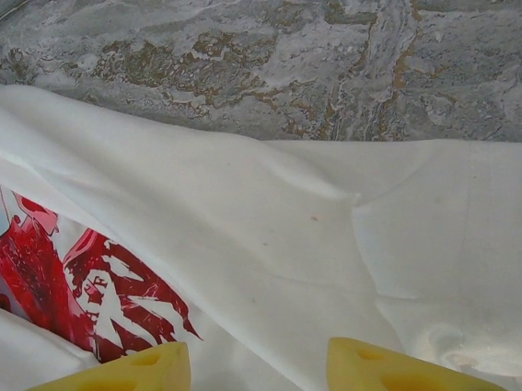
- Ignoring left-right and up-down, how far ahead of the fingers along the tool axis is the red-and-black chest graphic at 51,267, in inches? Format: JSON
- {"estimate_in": 4.6}
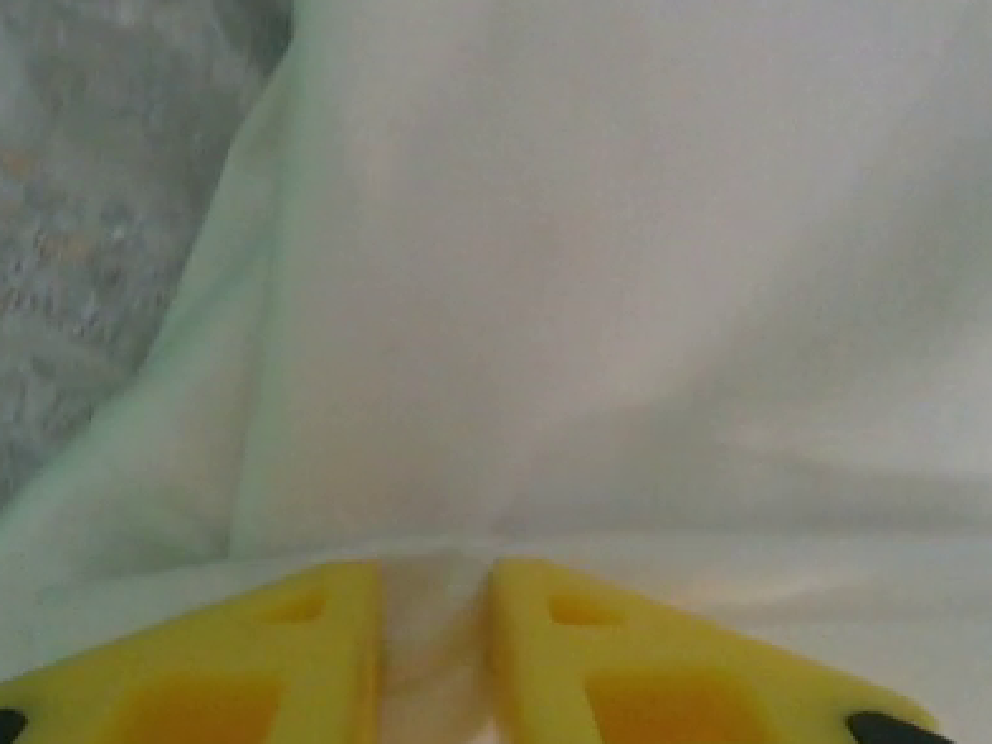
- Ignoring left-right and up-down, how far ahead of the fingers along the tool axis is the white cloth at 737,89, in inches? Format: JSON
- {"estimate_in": 0.9}
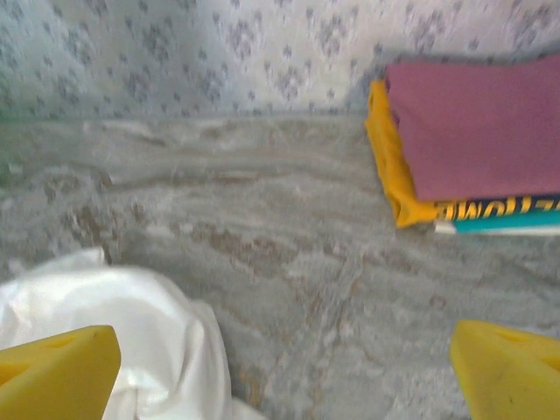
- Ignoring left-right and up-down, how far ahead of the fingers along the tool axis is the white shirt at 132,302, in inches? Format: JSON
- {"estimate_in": 6.1}
